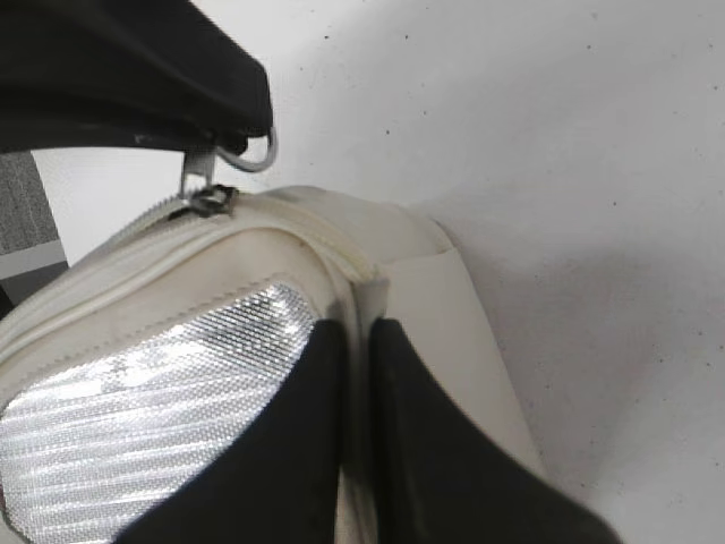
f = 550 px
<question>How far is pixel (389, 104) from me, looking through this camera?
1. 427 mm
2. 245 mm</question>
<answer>2</answer>
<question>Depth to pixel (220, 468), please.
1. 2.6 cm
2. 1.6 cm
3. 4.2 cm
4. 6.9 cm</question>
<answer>4</answer>
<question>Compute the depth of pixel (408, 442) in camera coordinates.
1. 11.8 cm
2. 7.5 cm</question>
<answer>2</answer>
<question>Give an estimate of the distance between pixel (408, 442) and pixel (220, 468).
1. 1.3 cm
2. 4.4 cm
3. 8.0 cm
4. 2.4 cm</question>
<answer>4</answer>
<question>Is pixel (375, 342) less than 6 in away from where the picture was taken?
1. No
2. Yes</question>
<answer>2</answer>
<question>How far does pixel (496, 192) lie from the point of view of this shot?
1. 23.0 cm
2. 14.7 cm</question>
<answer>1</answer>
